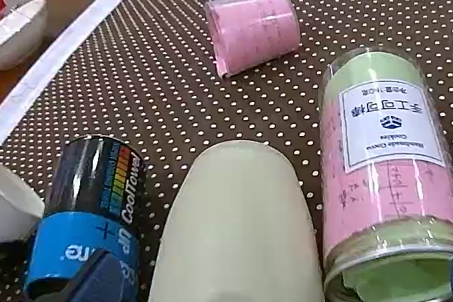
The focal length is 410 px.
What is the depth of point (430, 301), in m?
0.18
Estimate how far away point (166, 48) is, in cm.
43.0
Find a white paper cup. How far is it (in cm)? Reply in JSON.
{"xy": [237, 298], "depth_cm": 13.6}
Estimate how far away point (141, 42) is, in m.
0.46
